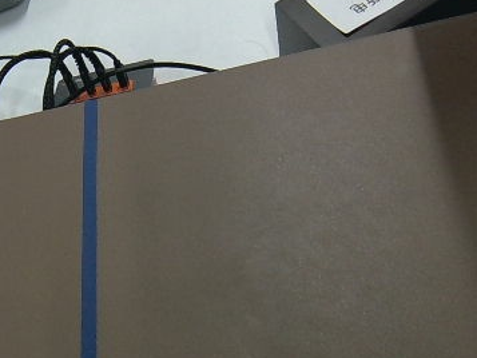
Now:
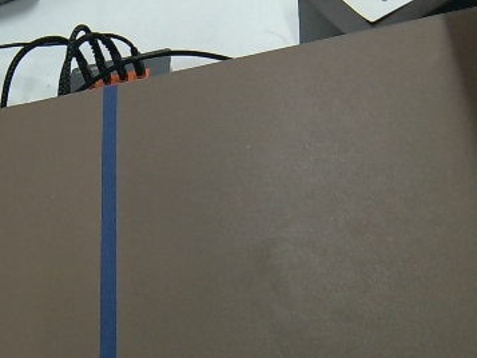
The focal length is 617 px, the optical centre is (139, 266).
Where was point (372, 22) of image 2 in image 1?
[346, 33]
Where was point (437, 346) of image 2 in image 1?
[402, 353]
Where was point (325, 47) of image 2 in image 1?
[299, 60]
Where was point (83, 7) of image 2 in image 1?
[70, 18]
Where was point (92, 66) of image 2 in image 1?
[77, 78]
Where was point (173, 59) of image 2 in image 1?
[156, 71]
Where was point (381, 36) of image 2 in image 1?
[352, 50]
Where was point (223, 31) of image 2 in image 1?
[206, 41]
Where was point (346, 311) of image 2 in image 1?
[316, 320]
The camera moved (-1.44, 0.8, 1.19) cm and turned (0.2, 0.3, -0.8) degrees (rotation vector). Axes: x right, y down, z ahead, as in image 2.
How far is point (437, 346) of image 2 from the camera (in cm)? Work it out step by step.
In image 1: (402, 353)
Lens distortion: small
Corrected for the turn = (402, 353) rotated by (-0.2, -0.3, 0.8) degrees = (397, 359)
Shift in x = 397 − 437 = -40 px
Pixels from centre = 397 − 139 = 258 px
Depth = (focal length × move right − pixels from centre × move ahead) ÷ shift = (617 × (-1.44) − 258 × 1.19) ÷ (-40) = (-888.48 − 307.02) ÷ (-40) = -1195.5 ÷ (-40) = 29.9 cm
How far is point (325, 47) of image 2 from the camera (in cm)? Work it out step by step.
In image 1: (299, 60)
Lens distortion: small
Corrected for the turn = (299, 60) rotated by (-0.2, -0.3, 0.8) degrees = (298, 65)
Shift in x = 298 − 325 = -27 px
Pixels from centre = 298 − 139 = 159 px
Depth = (focal length × move right − pixels from centre × move ahead) ÷ shift = (617 × (-1.44) − 159 × 1.19) ÷ (-27) = (-888.48 − 189.21) ÷ (-27) = -1077.69 ÷ (-27) = 39.9 cm
